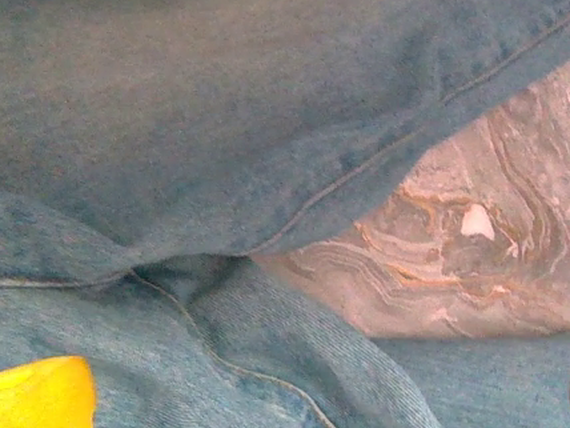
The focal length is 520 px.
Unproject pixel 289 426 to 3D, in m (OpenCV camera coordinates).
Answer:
(0.002, 0.076, 0.193)

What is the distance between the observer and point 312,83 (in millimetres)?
244

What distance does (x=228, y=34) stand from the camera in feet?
0.765

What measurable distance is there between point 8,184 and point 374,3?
186 millimetres

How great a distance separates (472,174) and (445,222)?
31mm

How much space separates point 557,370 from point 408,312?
9.9 cm

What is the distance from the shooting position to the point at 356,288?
24.6 centimetres

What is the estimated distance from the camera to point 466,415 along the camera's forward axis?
0.823ft

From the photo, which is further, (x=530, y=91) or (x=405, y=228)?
(x=530, y=91)

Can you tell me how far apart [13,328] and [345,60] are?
180 mm

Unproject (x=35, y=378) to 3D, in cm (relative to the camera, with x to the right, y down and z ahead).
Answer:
(-3.9, 2.5, 8.5)

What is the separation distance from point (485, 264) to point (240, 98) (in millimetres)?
152

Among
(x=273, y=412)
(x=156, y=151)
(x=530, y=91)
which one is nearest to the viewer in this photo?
(x=273, y=412)

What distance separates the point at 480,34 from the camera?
0.278 metres

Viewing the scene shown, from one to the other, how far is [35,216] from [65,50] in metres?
0.091

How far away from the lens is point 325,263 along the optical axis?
0.242 metres

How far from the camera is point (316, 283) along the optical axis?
24.0 cm

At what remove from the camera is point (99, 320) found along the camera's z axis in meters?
0.158

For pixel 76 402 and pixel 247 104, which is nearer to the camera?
pixel 76 402

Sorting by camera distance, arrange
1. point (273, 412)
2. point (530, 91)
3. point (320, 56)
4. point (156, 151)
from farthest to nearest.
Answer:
point (530, 91)
point (320, 56)
point (156, 151)
point (273, 412)

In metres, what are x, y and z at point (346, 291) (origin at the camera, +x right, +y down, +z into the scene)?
(0.029, 0.036, 0.244)

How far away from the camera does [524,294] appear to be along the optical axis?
0.277 meters

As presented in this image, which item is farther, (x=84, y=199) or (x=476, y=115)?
(x=476, y=115)
